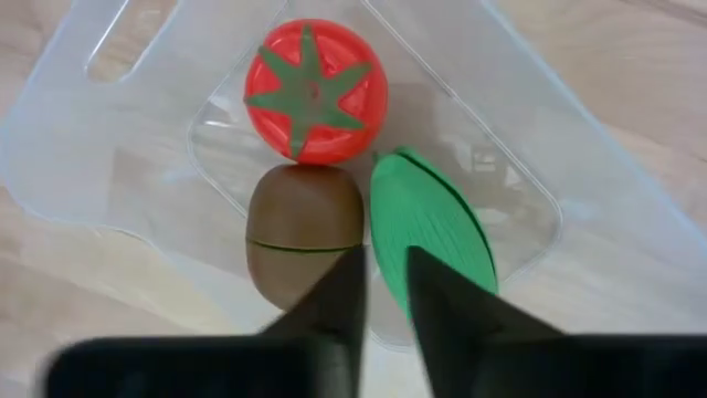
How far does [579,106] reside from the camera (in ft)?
0.512

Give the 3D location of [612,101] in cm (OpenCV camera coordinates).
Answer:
(11.1, -4.4, 15.4)

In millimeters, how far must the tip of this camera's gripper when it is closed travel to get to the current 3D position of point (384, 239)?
27

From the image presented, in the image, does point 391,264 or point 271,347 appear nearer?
point 271,347

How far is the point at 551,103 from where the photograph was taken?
0.157 metres

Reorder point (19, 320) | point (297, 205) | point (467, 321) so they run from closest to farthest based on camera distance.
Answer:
point (467, 321) < point (297, 205) < point (19, 320)

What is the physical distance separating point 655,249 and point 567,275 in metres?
0.041

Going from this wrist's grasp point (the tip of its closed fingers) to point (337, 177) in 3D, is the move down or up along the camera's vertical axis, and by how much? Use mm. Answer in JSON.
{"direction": "up", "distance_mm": 29}

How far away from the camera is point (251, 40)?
16.7 cm

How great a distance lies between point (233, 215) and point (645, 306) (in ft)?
0.704

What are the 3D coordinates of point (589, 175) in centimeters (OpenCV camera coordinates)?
(10.7, -1.2, 16.3)

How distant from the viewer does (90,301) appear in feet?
0.720

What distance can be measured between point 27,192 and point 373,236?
8.21 inches

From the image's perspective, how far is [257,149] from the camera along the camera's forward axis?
180 millimetres

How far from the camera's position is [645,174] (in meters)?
0.160

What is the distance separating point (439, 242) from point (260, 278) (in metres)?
0.071

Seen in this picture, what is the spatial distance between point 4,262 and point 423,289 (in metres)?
0.270

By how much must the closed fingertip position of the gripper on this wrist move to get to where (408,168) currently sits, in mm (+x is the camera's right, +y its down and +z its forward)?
(9, -32, 25)

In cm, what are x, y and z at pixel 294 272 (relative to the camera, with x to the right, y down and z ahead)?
(-2.3, 2.6, 13.5)

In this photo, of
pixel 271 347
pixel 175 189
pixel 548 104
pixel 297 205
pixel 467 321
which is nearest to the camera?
pixel 271 347

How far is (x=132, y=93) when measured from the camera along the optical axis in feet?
0.593

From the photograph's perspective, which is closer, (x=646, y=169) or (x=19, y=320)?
(x=646, y=169)

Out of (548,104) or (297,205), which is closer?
(297,205)

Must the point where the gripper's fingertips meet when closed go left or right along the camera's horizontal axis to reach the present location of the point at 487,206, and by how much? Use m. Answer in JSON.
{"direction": "right", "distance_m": 0.053}

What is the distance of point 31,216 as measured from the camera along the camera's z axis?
208 mm

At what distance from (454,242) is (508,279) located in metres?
0.067

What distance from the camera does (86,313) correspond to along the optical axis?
0.223 m
